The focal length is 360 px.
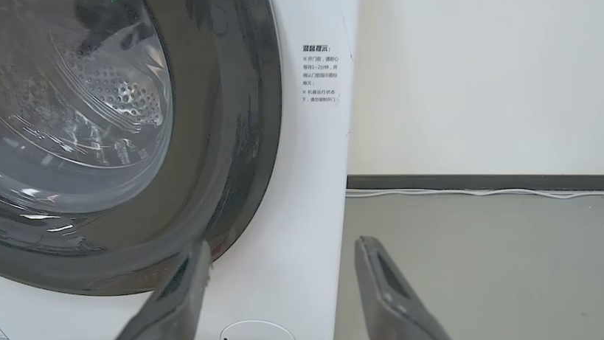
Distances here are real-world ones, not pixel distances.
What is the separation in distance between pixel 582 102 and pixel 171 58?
3.565ft

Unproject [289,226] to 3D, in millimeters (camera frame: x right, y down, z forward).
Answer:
(-15, 66, 419)

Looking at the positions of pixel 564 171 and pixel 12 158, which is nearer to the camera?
pixel 12 158

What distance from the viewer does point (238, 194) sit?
0.349 metres

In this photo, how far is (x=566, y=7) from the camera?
0.880m

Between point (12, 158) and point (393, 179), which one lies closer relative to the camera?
point (12, 158)

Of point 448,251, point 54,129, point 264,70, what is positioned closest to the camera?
point 264,70

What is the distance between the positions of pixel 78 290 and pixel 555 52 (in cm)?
110.7

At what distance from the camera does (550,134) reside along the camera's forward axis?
104.8 centimetres

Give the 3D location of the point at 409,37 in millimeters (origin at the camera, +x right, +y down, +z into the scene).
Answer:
(252, -308, 920)

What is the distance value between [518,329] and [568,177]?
63.5 cm

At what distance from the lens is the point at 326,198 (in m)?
0.398

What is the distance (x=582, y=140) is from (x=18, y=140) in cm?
128.1

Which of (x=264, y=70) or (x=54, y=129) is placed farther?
(x=54, y=129)

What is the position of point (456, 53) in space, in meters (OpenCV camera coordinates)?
(0.368, -0.276, 0.935)

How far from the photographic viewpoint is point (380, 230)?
0.947 meters

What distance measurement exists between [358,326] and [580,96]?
83.6cm

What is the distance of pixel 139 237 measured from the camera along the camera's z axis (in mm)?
390

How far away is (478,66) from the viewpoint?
0.952 meters

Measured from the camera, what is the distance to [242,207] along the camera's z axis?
13.97 inches

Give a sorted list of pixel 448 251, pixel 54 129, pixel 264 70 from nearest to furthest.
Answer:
pixel 264 70 → pixel 54 129 → pixel 448 251

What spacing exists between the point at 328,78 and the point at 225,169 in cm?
12.4

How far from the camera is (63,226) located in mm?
411
